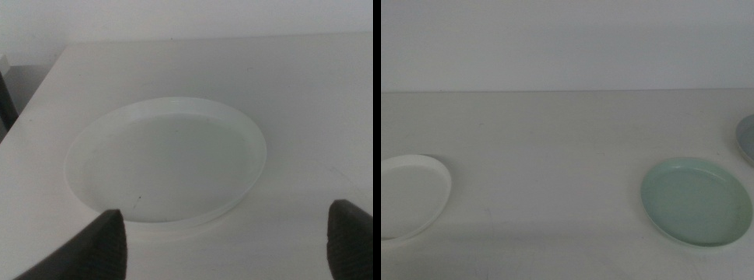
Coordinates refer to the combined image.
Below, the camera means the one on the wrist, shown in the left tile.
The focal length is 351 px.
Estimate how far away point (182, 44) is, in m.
0.592
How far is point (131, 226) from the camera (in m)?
0.271
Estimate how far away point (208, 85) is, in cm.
47.5
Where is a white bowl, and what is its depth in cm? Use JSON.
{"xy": [167, 158], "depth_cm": 34.7}
